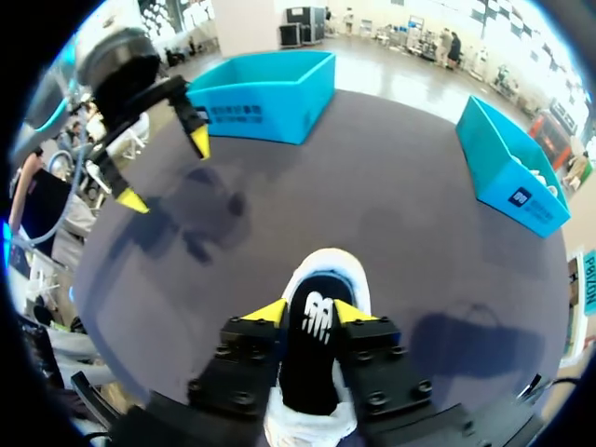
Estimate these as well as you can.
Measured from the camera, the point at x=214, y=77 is 425 mm away.
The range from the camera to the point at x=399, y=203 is 315 mm.
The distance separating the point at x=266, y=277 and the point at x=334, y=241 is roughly 111 mm.
